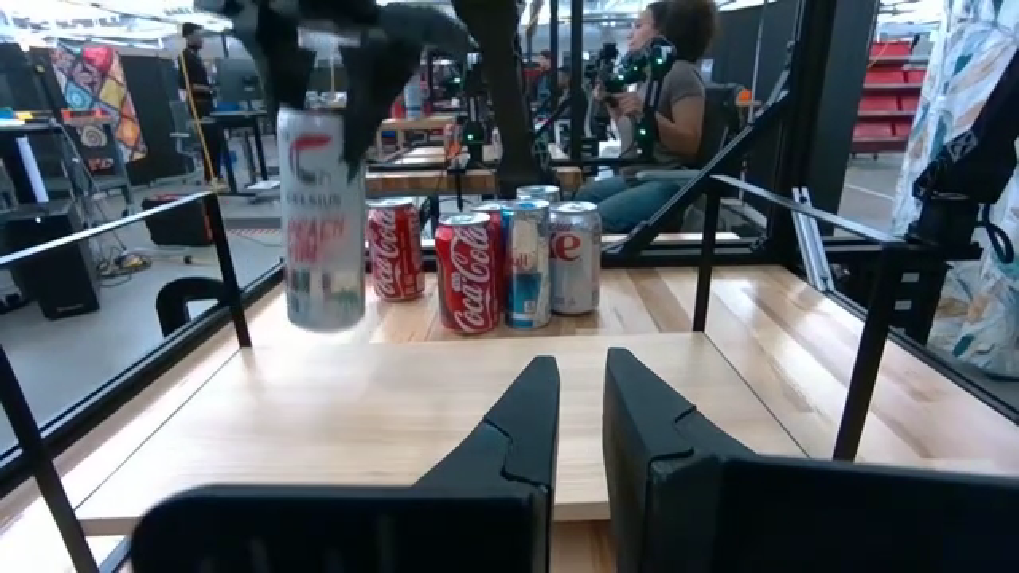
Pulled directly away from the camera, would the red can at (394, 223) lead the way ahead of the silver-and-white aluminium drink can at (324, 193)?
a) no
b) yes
b
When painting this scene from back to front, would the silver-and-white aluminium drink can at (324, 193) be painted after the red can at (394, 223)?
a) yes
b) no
a
